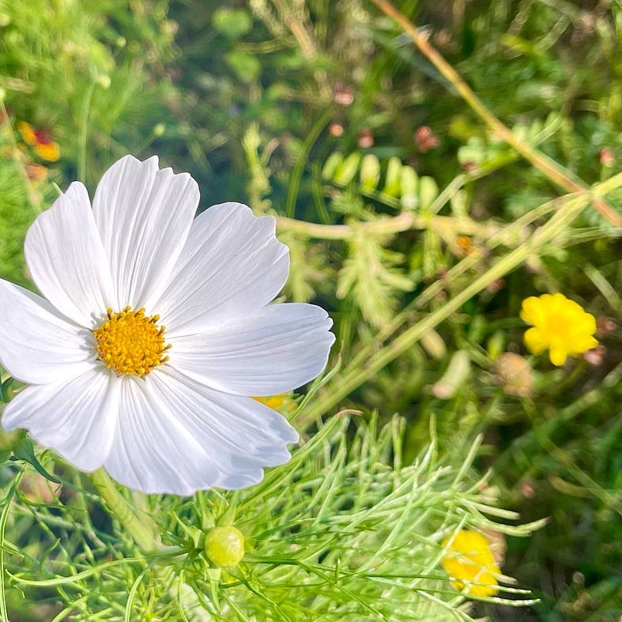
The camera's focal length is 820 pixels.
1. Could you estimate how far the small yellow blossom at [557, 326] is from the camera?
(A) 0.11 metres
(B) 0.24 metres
(B)
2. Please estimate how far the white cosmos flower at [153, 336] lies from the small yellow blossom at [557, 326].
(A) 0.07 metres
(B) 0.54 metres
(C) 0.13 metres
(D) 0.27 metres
(C)
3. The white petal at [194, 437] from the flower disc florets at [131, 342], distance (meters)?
0.02 metres
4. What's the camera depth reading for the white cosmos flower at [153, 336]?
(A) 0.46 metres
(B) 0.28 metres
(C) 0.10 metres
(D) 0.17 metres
(D)
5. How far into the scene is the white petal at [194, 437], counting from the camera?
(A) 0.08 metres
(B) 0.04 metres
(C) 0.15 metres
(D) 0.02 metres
(C)
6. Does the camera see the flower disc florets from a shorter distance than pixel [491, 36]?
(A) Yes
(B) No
(A)
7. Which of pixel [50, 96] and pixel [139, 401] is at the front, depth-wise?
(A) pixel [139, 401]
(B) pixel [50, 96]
(A)
